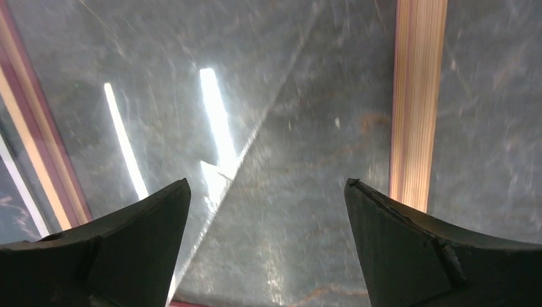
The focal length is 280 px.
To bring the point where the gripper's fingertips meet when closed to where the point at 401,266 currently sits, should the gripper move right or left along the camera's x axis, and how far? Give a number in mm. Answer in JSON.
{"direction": "right", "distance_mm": 43}

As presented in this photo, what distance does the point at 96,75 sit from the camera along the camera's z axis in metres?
0.23

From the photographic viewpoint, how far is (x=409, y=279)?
8.2cm

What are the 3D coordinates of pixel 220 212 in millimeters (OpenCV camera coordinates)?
(-43, 51, 244)

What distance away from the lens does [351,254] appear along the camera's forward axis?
0.733 feet

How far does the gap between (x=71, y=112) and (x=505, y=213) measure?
35.0cm

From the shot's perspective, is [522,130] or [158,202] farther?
[522,130]

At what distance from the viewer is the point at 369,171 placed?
0.19m

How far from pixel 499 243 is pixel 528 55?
137mm

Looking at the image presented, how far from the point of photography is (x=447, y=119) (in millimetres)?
168

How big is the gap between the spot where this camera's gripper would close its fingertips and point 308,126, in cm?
6.4

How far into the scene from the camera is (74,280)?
0.06 meters

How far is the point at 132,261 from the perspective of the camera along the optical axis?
88mm

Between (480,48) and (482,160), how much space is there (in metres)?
0.07

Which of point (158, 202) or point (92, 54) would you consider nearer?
point (158, 202)

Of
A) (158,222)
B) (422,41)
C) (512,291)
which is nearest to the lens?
(512,291)

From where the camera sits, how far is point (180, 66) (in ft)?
0.67

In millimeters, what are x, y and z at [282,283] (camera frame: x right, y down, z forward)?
(12, 120, 256)

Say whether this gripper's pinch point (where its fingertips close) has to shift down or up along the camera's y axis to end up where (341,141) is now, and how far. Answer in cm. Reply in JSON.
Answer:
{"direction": "up", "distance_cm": 2.6}

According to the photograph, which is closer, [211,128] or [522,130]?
[522,130]

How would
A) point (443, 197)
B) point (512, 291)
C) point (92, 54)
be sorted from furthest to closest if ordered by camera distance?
1. point (92, 54)
2. point (443, 197)
3. point (512, 291)

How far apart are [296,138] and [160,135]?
0.380 feet

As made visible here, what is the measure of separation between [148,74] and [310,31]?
0.13m

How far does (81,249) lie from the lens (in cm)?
6.4

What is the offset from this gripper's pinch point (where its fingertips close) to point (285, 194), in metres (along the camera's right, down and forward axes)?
(0.014, 0.015, 0.070)

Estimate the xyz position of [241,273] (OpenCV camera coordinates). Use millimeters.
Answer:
(-27, 115, 266)

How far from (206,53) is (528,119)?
20.3 cm
